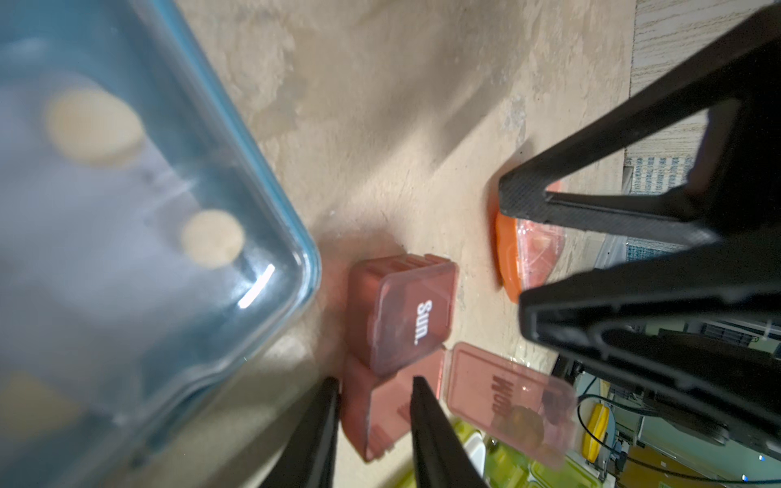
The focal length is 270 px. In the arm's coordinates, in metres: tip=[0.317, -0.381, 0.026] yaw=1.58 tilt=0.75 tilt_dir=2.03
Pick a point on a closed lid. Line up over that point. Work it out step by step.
Closed lid: pixel (416, 322)
Where the gripper would land: (378, 391)
Gap right in the image: about 0.009 m
Gap up in the image: about 0.024 m
Image right, in the arm's axes = (cos(yaw), sin(yaw)) = (cos(1.58), sin(1.58)) = (-0.009, 1.000)
Image up, in the arm's axes = (-sin(yaw), cos(yaw)) = (-1.000, -0.009)
Move = gap right * image right + gap up * image up = 0.009 * (-0.009, 1.000) + 0.024 * (-1.000, -0.009) = (-0.024, 0.009) m
Target = tip + move = (0.317, -0.381) + (-0.024, 0.009) = (0.293, -0.372) m
Length of the move = sqrt((-0.024)^2 + 0.009^2) = 0.026 m
Lined up before the move (within 0.02 m)? 0.026 >= 0.02, so no
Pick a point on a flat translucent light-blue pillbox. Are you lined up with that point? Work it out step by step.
Flat translucent light-blue pillbox: pixel (148, 212)
Where the gripper would land: (378, 391)
Gap right in the image: about -0.055 m
Gap up in the image: about 0.062 m
Image right, in the arm's axes = (cos(yaw), sin(yaw)) = (cos(1.58), sin(1.58)) = (-0.009, 1.000)
Image up, in the arm's axes = (-sin(yaw), cos(yaw)) = (-1.000, -0.009)
Move = gap right * image right + gap up * image up = -0.055 * (-0.009, 1.000) + 0.062 * (-1.000, -0.009) = (-0.062, -0.056) m
Target = tip + move = (0.317, -0.381) + (-0.062, -0.056) = (0.255, -0.437) m
Length of the move = sqrt((-0.062)^2 + (-0.056)^2) = 0.084 m
Lined up (within 0.02 m)? 0.084 >= 0.02, so no
